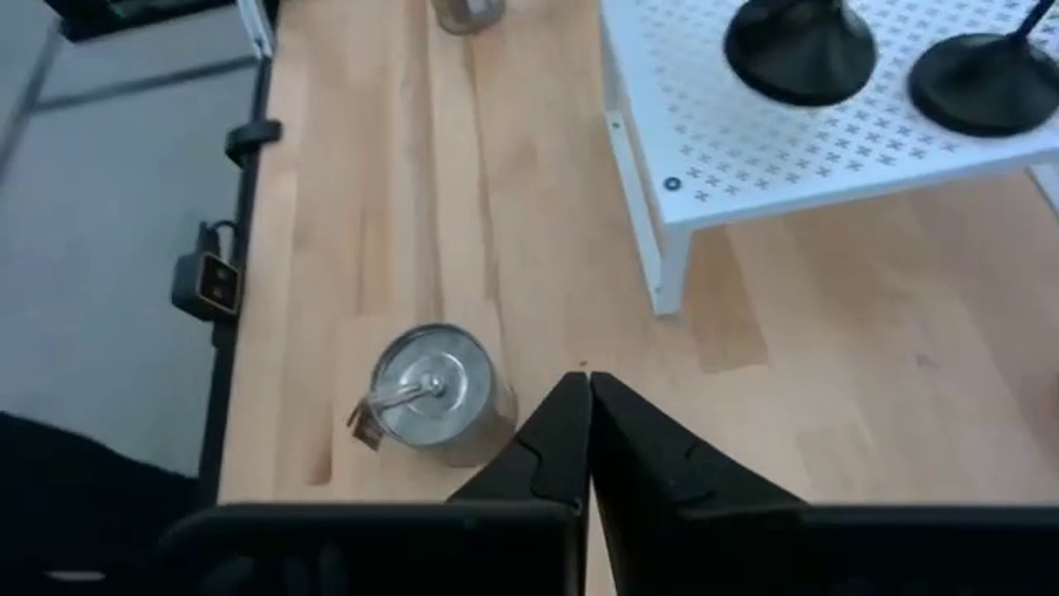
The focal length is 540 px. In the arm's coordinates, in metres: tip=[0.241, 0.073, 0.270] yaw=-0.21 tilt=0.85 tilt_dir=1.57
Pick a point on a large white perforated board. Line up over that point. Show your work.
Large white perforated board: pixel (763, 156)
Spot straight below the gripper: (640, 513)
Offset right in the picture ≈ 0.085 m
Offset up in the picture ≈ 0.168 m
Picture right, in the arm's axes = (cos(yaw), sin(yaw)) = (cos(-0.21), sin(-0.21)) = (0.978, -0.208)
Picture up, in the arm's axes = (-sin(yaw), cos(yaw)) = (0.208, 0.978)
Move = offset right × picture right + offset up × picture up = 0.085 × (0.978, -0.208) + 0.168 × (0.208, 0.978) = (0.118, 0.147) m
Target = tip + move = (0.241, 0.073) + (0.118, 0.147) = (0.359, 0.220) m
Distance to move = √(0.118² + 0.147²) = 0.189 m
Lined up before moving (within 0.02 m)? 0.189 ≥ 0.02, so no
